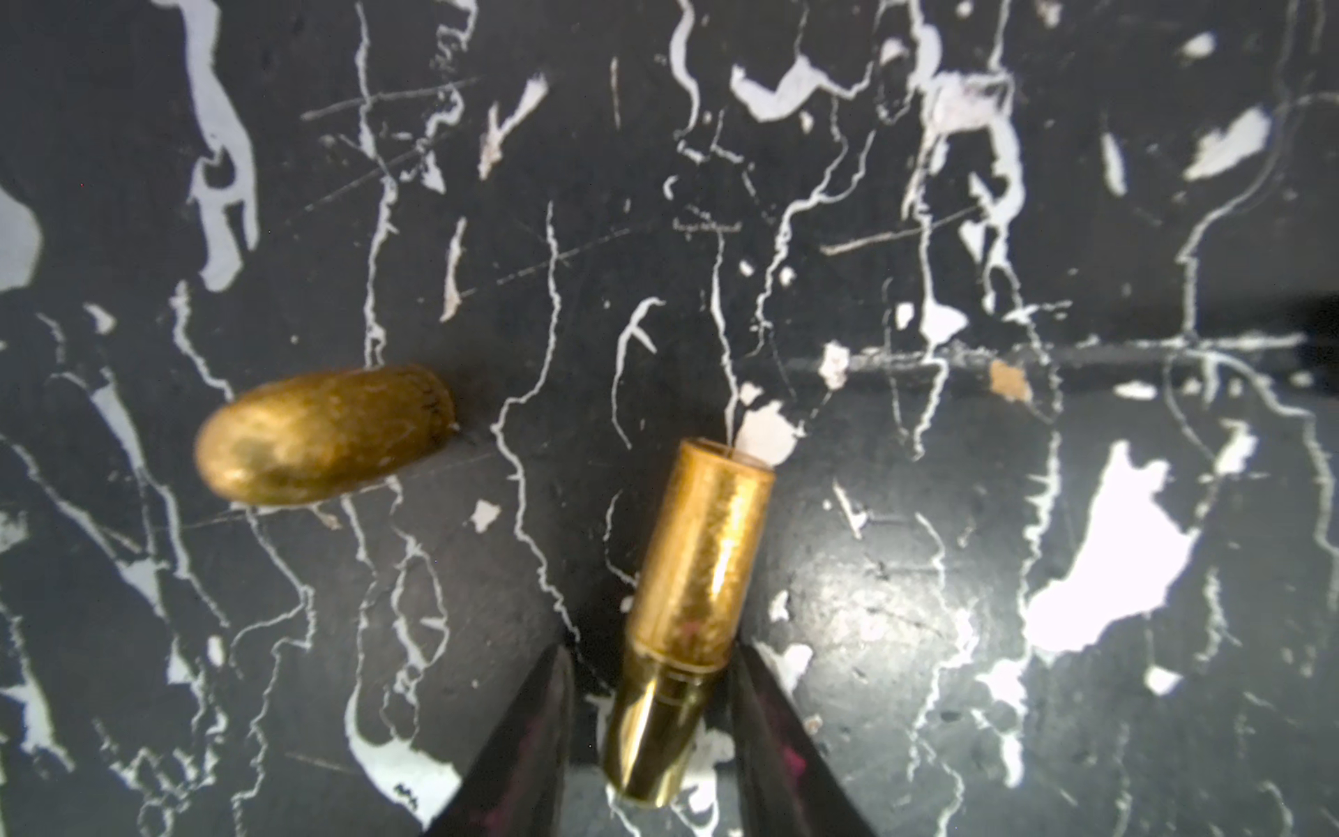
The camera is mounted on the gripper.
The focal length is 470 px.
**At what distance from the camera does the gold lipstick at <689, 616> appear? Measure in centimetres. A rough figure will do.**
8 cm

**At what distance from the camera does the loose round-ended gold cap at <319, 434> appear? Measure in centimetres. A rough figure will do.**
6 cm

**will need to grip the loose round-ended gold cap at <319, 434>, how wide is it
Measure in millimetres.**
17 mm

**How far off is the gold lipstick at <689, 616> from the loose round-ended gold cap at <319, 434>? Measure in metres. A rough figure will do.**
0.06 m

